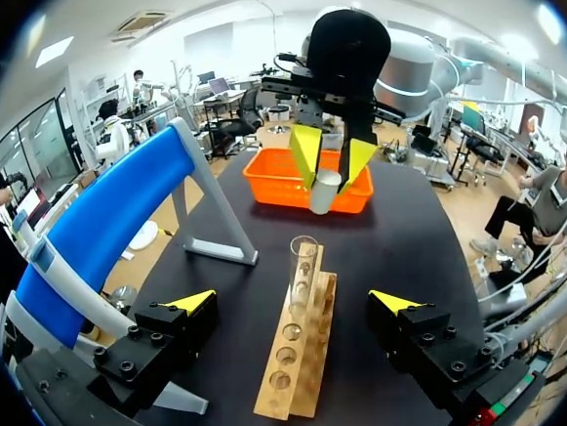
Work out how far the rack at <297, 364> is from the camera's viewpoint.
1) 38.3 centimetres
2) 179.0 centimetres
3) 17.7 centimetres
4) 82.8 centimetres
3
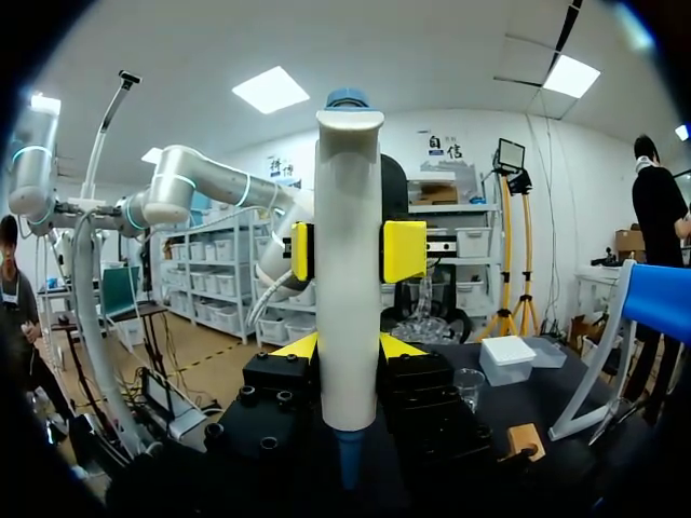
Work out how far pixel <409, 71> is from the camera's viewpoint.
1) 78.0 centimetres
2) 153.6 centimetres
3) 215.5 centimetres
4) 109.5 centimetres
2
